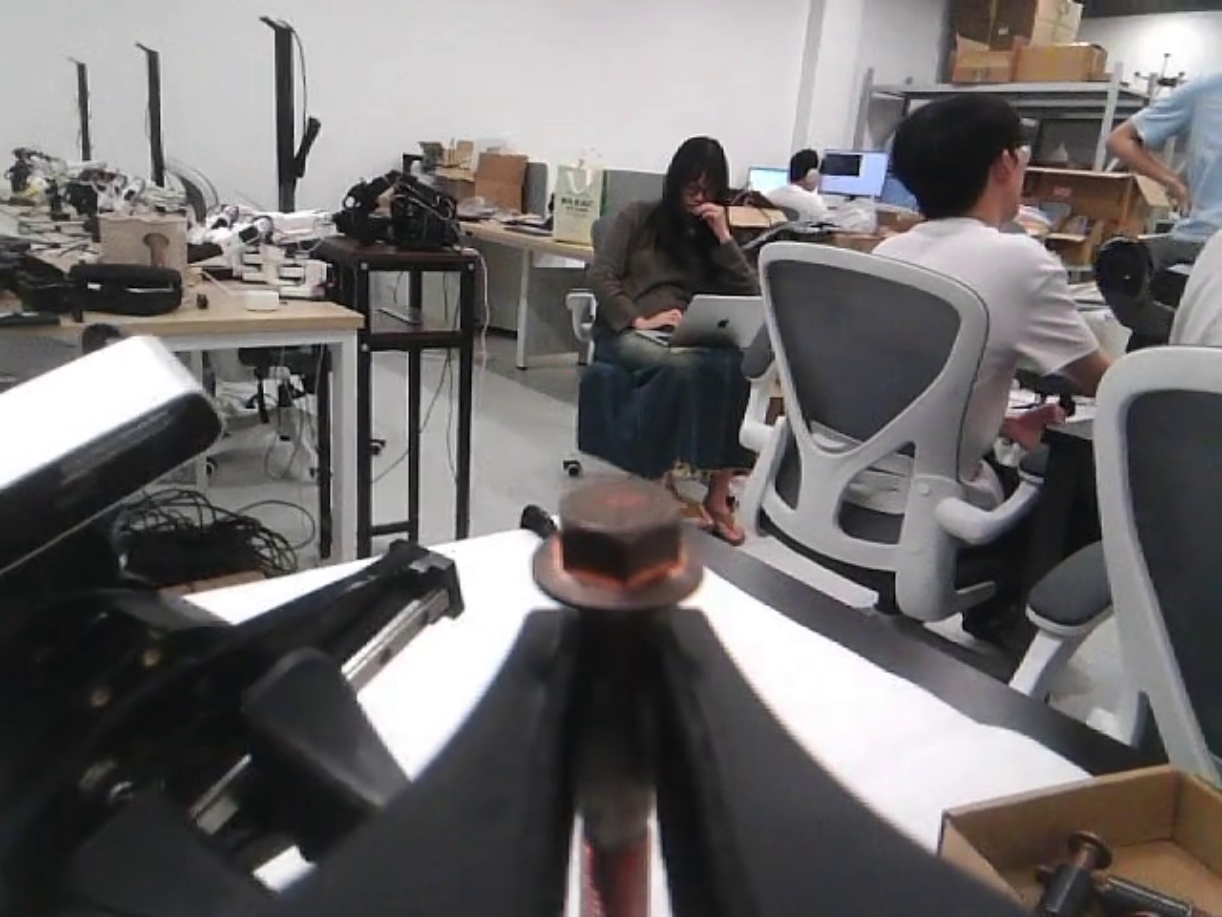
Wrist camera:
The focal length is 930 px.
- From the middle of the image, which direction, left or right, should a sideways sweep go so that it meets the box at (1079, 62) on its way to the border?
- right
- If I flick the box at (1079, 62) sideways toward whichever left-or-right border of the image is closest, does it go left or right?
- right
